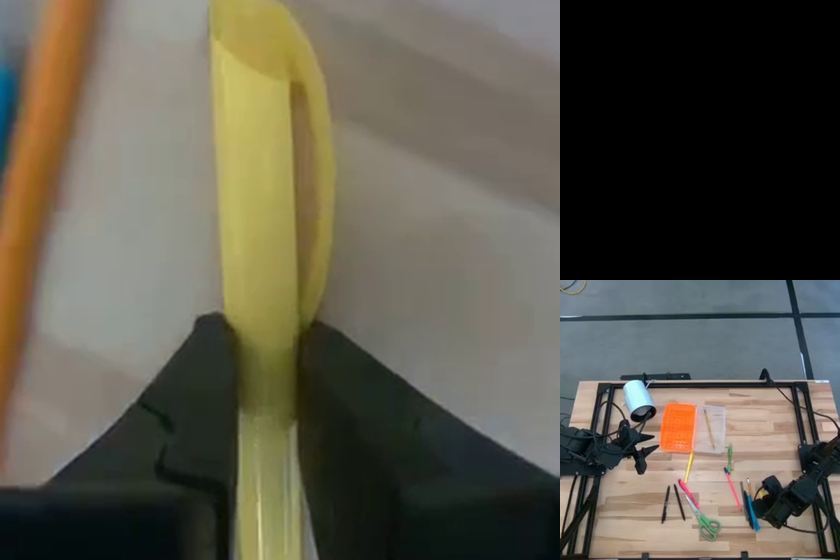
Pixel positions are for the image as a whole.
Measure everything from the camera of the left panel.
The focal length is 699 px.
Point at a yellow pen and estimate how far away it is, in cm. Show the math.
Pixel: (259, 157)
Endpoints: (224, 293), (327, 287)
Size in pixels = √((327 − 224)² + (293 − 287)²) = 103 px
Actual size ≈ 1.5 cm
Distance from the camera = focal length × actual size ÷ size in pixels = 699 × 1.5 ÷ 103 = 10.2 cm
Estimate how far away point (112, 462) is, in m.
0.063
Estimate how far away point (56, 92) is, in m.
0.108
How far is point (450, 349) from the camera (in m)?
0.106
